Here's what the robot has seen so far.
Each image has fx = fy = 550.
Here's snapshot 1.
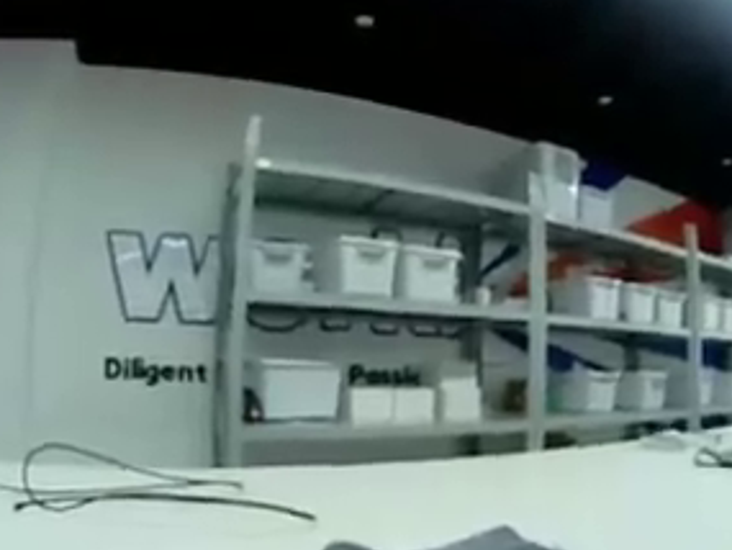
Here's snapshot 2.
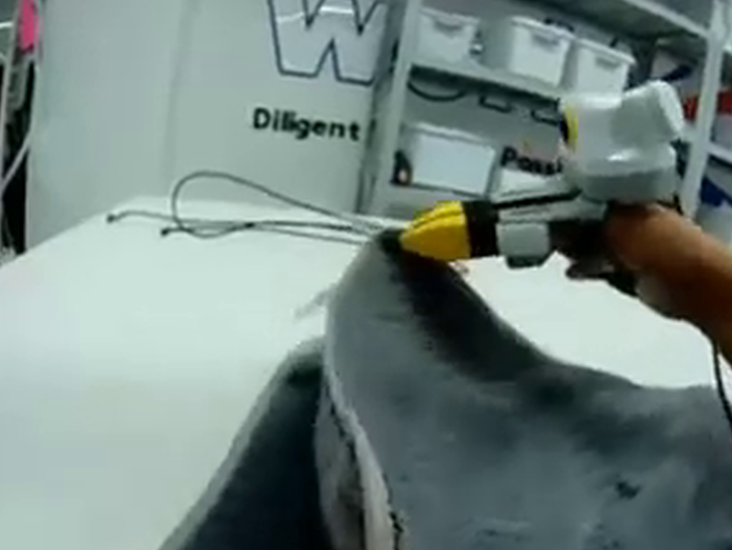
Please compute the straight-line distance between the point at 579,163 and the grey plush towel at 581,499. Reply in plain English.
It's about 0.20 meters.
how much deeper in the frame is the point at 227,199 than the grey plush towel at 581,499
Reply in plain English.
Close to 2.43 meters.
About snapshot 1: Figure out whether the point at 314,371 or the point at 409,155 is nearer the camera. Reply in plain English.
Closer: the point at 314,371
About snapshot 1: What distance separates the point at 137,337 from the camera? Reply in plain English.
The depth is 2.48 meters.
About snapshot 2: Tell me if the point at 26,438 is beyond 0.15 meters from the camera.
Yes
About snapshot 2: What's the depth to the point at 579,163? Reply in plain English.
Around 0.31 meters.
